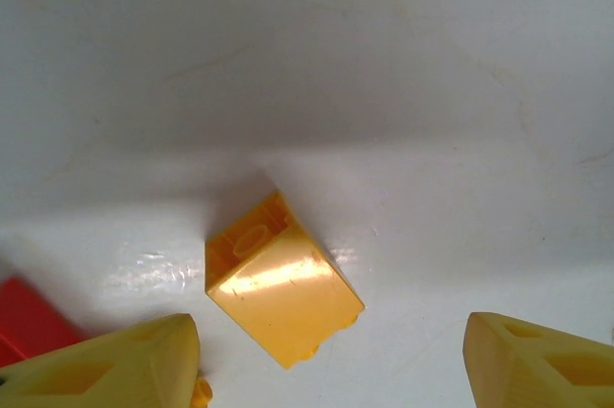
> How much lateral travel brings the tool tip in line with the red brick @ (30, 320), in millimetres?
That's 87 millimetres to the left.
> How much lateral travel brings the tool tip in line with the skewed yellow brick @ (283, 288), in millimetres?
That's 13 millimetres to the left.
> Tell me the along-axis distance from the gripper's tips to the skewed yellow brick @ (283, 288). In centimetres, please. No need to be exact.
Roughly 2 centimetres.
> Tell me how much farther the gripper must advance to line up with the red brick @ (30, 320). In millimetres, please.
17 millimetres along the approach axis.
